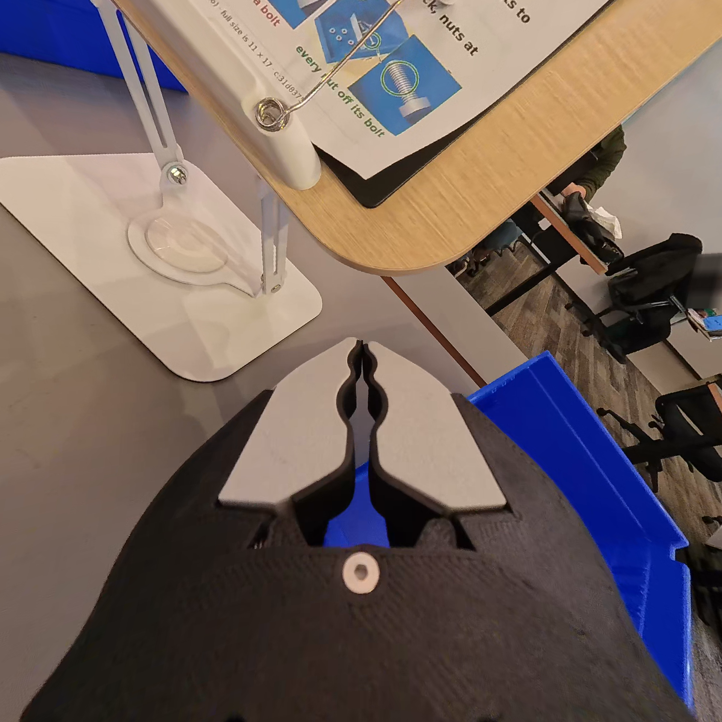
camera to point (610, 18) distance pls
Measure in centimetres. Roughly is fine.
12
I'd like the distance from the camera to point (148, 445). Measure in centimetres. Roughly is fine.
19
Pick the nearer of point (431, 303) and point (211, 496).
point (211, 496)
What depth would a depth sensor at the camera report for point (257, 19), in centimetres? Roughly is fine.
12
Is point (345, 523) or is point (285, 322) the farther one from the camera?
point (285, 322)
